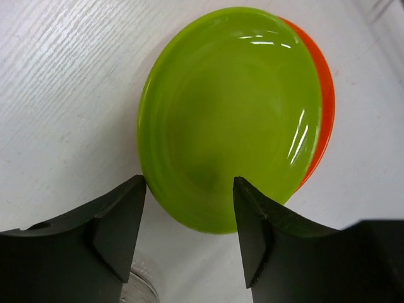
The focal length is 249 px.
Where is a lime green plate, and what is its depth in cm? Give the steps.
Position in the image: (234, 113)
Opposite edges: (154, 195), (311, 39)
Size in pixels = √((311 - 154)² + (195 - 39)²) = 221 px
Real size ≈ 16.1 cm
Depth = focal length × real size / size in pixels = 249 × 16.1 / 221 = 18.1 cm
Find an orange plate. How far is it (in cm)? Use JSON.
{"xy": [323, 94], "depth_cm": 19.4}
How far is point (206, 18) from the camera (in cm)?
15.2
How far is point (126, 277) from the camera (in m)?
0.11
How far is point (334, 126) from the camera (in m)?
0.23
